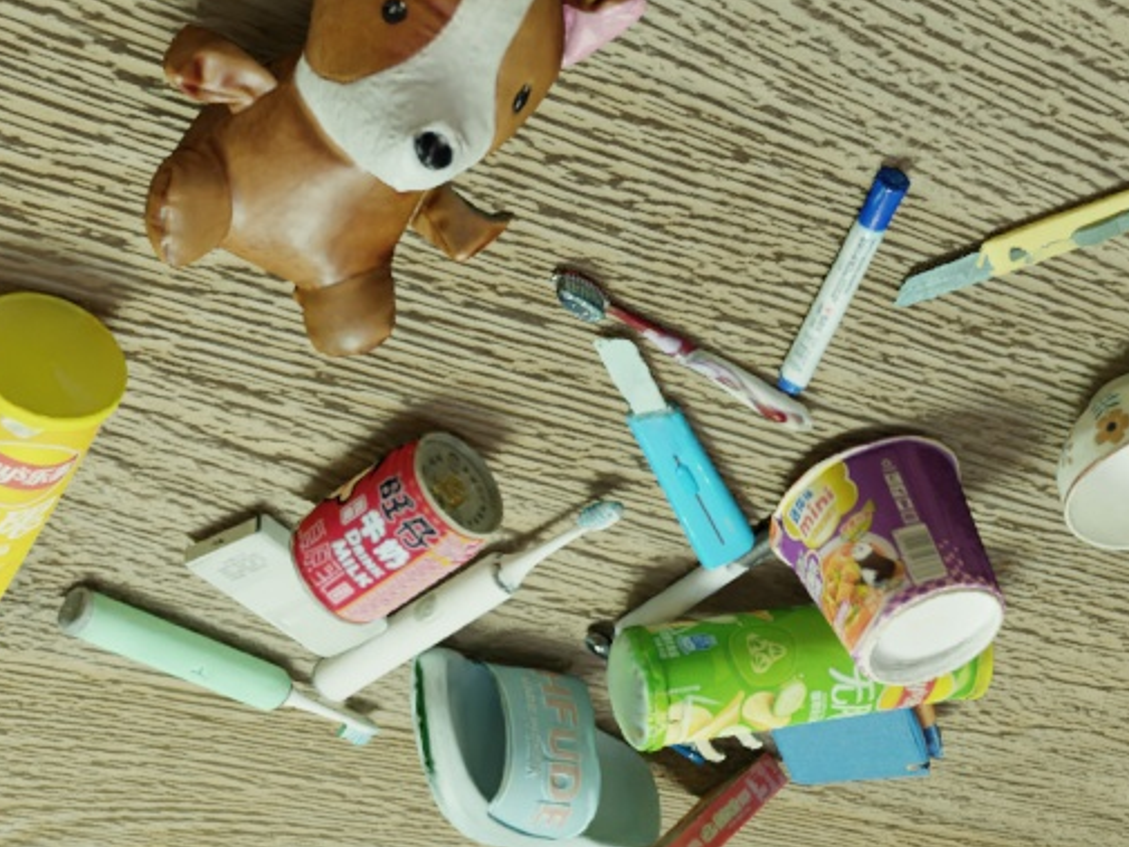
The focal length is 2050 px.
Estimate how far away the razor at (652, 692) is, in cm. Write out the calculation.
Opposite edges: (649, 625), (649, 752)
Actual span across the line of sight: about 7.7 cm
Span in pixels = 752 - 625 = 127 px
Depth = focal length * actual span / span in pixels = 2050 * 7.7 / 127 = 124.3 cm
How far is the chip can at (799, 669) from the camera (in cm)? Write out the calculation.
Opposite edges: (612, 715), (992, 652)
Actual span across the line of sight: about 22.1 cm
Span in pixels = sqrt((992 - 612)^2 + (715 - 652)^2) = 385 px
Depth = focal length * actual span / span in pixels = 2050 * 22.1 / 385 = 117.7 cm
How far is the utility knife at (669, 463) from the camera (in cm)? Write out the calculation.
Opposite edges: (617, 335), (734, 561)
Actual span across the line of sight: about 13.2 cm
Span in pixels = sqrt((734 - 617)^2 + (561 - 335)^2) = 254 px
Depth = focal length * actual span / span in pixels = 2050 * 13.2 / 254 = 106.5 cm
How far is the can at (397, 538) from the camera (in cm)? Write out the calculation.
Opposite edges: (310, 590), (486, 463)
Actual span across the line of sight: about 10.9 cm
Span in pixels = sqrt((486 - 310)^2 + (590 - 463)^2) = 217 px
Depth = focal length * actual span / span in pixels = 2050 * 10.9 / 217 = 103.0 cm
